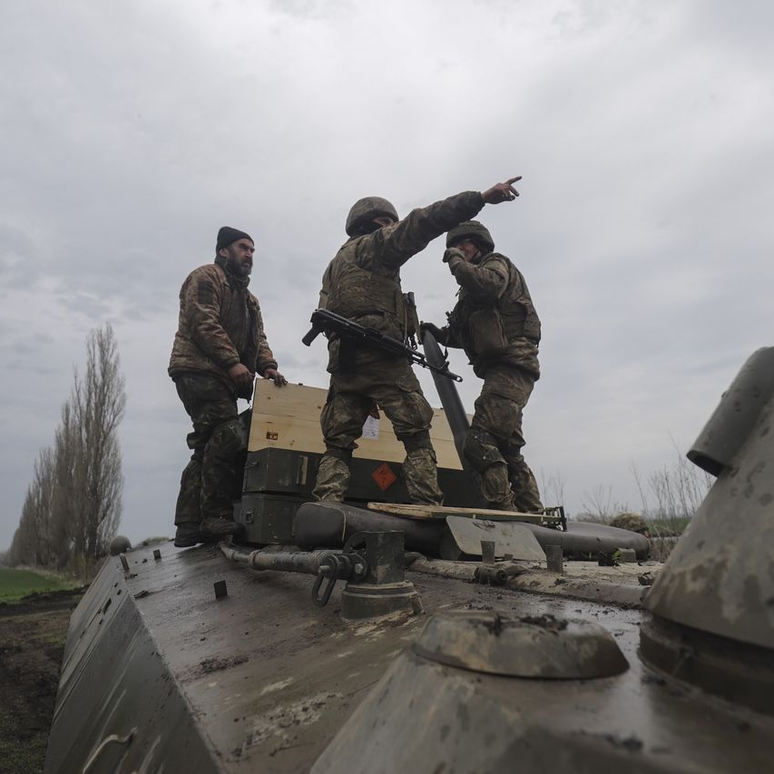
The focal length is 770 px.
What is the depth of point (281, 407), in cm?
459.3
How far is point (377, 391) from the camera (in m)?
4.052
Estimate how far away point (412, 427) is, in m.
4.033
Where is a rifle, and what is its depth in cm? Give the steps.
Position in the image: (368, 339)
Edge pixels: (311, 319), (462, 377)
Span in the image = √((462 - 311)² + (377 - 319)²) = 162 px
True span ≈ 85.2 cm
Depth = focal length · true span / span in the image = 770 · 85.2 / 162 = 405.0 cm
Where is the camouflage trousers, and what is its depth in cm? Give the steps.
Position in the image: (210, 450)
Edge pixels: (209, 517), (211, 377)
Span in the image = √((211 - 209)² + (517 - 377)²) = 140 px
True span ≈ 90.1 cm
Depth = focal length · true span / span in the image = 770 · 90.1 / 140 = 495.6 cm
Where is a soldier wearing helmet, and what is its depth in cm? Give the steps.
Position in the image: (391, 317)
Edge pixels: (340, 500), (410, 211)
Span in the image = √((410 - 340)² + (500 - 211)²) = 297 px
True span ≈ 156.1 cm
Depth = focal length · true span / span in the image = 770 · 156.1 / 297 = 404.7 cm
